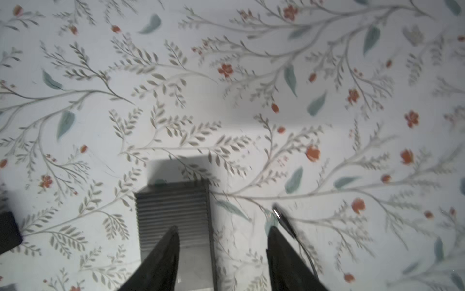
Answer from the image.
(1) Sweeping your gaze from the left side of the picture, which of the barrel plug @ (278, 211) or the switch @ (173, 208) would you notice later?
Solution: the barrel plug
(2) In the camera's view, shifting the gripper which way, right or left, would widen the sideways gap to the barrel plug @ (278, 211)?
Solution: left
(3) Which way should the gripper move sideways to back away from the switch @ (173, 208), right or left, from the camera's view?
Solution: right
